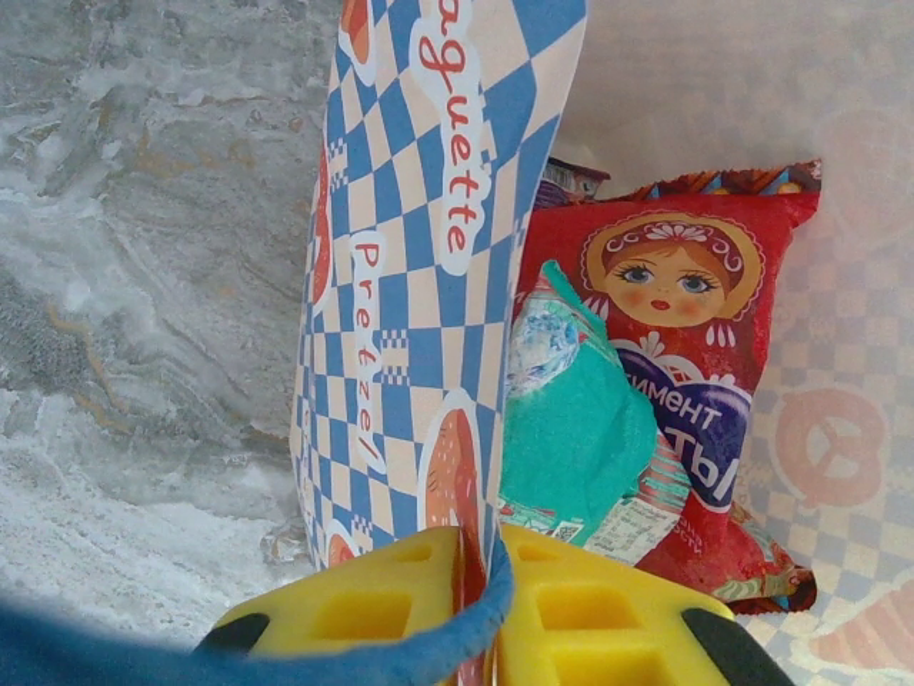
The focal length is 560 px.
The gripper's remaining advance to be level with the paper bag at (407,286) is 0.042 m.
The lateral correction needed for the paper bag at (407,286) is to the left.
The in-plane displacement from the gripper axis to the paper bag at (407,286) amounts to 0.014 m to the left and 0.032 m up.
